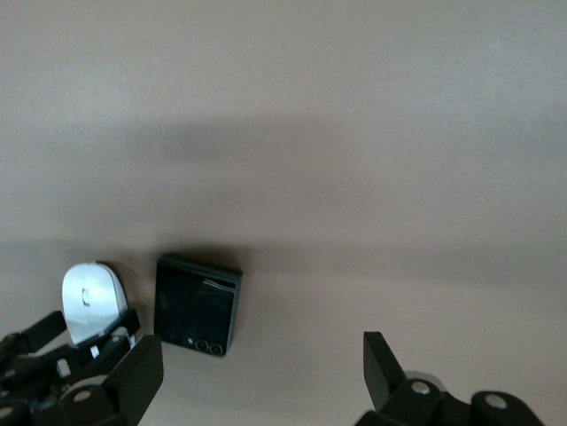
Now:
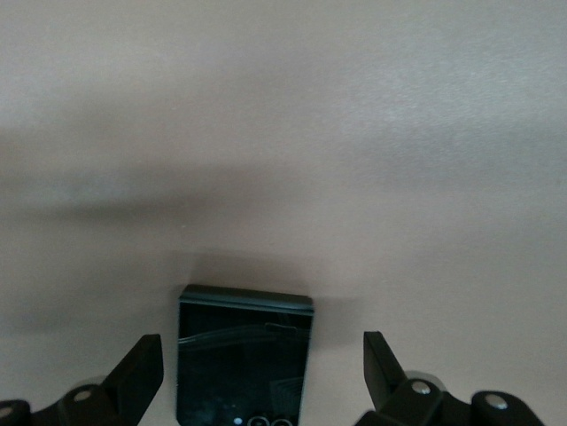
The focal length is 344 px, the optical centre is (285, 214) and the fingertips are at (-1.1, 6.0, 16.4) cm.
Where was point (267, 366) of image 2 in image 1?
[208, 310]
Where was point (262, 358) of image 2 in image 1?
[205, 304]
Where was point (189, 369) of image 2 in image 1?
[160, 304]
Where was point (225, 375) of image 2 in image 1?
[182, 311]
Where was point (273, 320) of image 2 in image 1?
[214, 283]
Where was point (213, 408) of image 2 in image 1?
[175, 330]
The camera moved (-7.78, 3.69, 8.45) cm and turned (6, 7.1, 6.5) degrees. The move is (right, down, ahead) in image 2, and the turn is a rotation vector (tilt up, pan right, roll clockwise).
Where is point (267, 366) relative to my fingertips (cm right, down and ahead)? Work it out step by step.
Match in image 1: (208, 310)
Lens distortion: small
Without the rotation = (208, 310) rotated by (-6, -7.1, -6.5) degrees = (172, 366)
Shift in x = 172 - 267 = -95 px
Pixels from centre = 172 - 285 = -113 px
Depth = (focal length * move right - pixels from centre * move ahead) / shift = (344 * (-7.78) - (-113) * 8.45) / (-95) = (-2676.32 - (-954.85)) / (-95) = -1721.47 / (-95) = 18.1 cm
Right of the camera = (x - centre x) * depth / focal length = (267 - 285) * 18.1 / 344 = -0.9 cm
Down from the camera = (y - centre y) * depth / focal length = (366 - 214) * 18.1 / 344 = 8.0 cm
From the fingertips = (right, down, depth) - fingertips = (-0.9, 8.0, 18.1) - (-1.1, 6.0, 16.4) = (0.2, 2.0, 1.7) cm
Between the fingers? no
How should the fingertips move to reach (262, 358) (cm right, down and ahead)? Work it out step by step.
Match in image 1: (205, 304)
Lens distortion: small
Without the rotation = (205, 304) rotated by (-6, -7.1, -6.5) degrees = (169, 360)
Shift in x = 169 - 262 = -93 px
Pixels from centre = 169 - 285 = -116 px
Depth = (focal length * move right - pixels from centre * move ahead) / shift = (344 * (-7.78) - (-116) * 8.45) / (-93) = (-2676.32 - (-980.2)) / (-93) = -1696.12 / (-93) = 18.2 cm
Right of the camera = (x - centre x) * depth / focal length = (262 - 285) * 18.2 / 344 = -1.2 cm
Down from the camera = (y - centre y) * depth / focal length = (358 - 214) * 18.2 / 344 = 7.6 cm
From the fingertips = (right, down, depth) - fingertips = (-1.2, 7.6, 18.2) - (-1.1, 6.0, 16.4) = (-0.1, 1.6, 1.8) cm
Between the fingers? no
